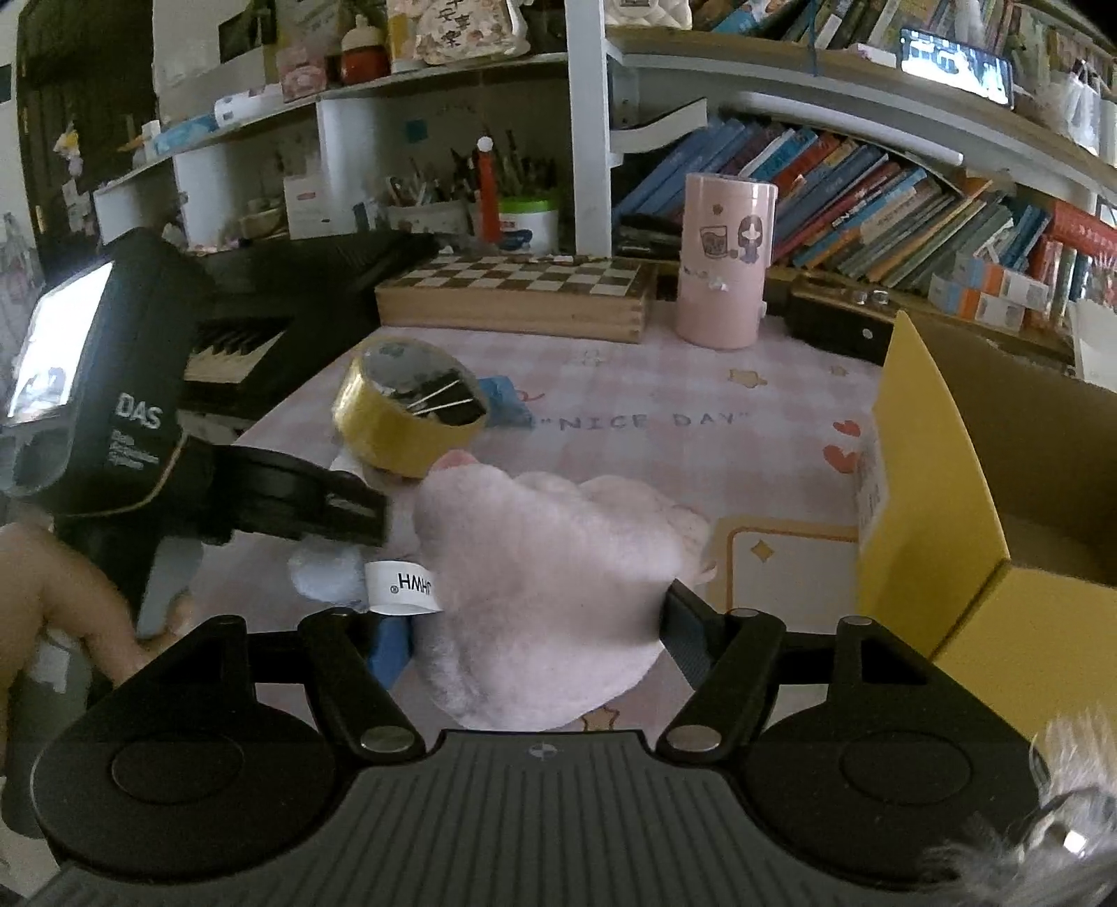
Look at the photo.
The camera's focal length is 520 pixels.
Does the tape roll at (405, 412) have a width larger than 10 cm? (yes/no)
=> No
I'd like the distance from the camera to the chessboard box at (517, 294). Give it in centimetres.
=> 47.9 cm
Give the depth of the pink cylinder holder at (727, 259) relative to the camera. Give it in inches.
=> 16.2 in
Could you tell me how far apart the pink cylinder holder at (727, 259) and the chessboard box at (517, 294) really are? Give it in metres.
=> 0.197 m
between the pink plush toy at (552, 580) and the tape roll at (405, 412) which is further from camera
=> The tape roll
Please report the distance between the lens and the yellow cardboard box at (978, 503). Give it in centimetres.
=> 11.4 cm
